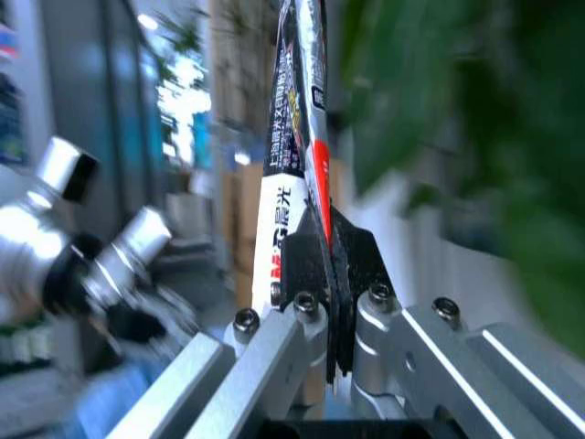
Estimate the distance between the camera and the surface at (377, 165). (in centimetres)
About 34.9 centimetres.
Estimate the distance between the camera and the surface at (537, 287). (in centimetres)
About 29.0 centimetres.
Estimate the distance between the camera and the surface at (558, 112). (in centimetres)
About 28.1 centimetres.
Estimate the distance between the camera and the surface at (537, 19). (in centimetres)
About 29.0 centimetres.
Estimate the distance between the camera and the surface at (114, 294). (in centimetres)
About 27.9 centimetres.
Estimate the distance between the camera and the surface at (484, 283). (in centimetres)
About 42.0 centimetres.
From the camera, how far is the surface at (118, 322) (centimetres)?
About 27.7 centimetres.
